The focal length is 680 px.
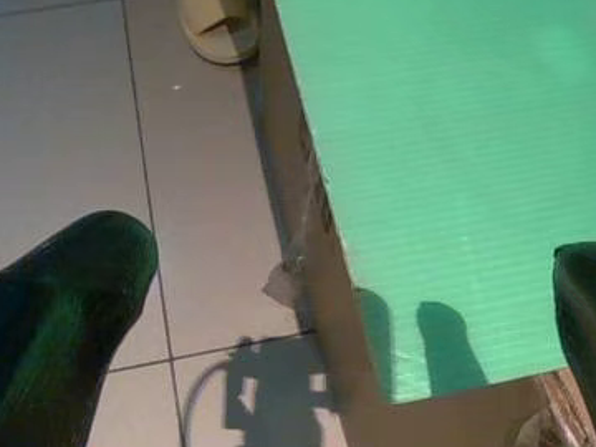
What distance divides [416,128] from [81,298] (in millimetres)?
165

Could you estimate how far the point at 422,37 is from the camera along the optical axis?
0.244 meters

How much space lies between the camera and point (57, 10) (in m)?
0.932

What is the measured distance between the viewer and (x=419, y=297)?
0.648 ft

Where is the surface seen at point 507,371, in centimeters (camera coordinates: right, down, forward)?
(5.8, 4.1, 18.8)

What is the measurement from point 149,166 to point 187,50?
0.183m

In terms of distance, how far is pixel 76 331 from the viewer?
7.7 cm

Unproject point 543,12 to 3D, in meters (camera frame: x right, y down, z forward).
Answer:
(0.094, -0.080, 0.254)

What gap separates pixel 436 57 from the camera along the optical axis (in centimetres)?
24.0

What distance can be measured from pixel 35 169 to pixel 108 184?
9.5 centimetres

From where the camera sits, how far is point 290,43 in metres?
0.237

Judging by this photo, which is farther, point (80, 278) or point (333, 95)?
point (333, 95)

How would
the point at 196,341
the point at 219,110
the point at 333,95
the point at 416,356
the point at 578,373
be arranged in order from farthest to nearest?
the point at 219,110
the point at 196,341
the point at 333,95
the point at 416,356
the point at 578,373

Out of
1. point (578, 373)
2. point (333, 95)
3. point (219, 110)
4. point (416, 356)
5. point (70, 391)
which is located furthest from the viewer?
point (219, 110)

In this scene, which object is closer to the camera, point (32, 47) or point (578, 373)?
point (578, 373)

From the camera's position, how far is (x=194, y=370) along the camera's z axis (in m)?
0.757

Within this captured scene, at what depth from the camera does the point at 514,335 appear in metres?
0.194

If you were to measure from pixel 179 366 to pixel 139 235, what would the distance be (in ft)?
2.239

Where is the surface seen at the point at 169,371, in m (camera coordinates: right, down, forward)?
(-0.143, 0.166, 0.755)

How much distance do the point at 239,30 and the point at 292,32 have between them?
0.686 m

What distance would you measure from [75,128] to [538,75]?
73.3 centimetres

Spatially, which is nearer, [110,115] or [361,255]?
[361,255]

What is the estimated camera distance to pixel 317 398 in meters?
0.753
